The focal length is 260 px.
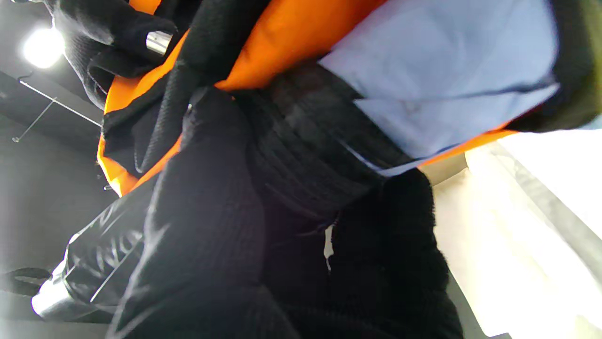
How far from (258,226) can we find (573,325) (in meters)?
0.630

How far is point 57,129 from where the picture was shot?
269.5 centimetres

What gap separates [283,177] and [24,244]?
3.395m

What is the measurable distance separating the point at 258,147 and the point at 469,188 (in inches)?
24.53

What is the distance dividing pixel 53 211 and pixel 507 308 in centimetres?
354.1

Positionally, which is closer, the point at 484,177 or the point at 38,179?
the point at 484,177

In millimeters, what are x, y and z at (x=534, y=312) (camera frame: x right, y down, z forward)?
(422, 234, 445)

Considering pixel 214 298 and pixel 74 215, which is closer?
pixel 214 298

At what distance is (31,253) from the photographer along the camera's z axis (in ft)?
7.678

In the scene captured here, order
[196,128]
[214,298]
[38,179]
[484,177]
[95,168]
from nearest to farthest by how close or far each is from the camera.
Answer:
[214,298], [196,128], [484,177], [38,179], [95,168]

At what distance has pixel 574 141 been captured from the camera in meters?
0.245

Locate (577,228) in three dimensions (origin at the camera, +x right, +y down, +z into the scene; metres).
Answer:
(0.490, 0.084, 0.436)

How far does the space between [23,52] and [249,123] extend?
362.0cm

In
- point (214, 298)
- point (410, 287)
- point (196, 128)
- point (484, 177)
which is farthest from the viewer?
point (484, 177)

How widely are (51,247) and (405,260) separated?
3.466 meters

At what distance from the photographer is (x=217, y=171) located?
2.84 inches

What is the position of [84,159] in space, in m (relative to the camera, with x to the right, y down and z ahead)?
(-2.441, -0.232, 2.943)

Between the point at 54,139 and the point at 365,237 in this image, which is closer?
the point at 365,237

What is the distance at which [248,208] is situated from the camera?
0.231ft

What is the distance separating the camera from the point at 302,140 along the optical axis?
0.082 meters

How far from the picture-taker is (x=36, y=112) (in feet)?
8.215

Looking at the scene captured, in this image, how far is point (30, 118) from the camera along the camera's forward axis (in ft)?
8.204

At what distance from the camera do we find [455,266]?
0.525 metres
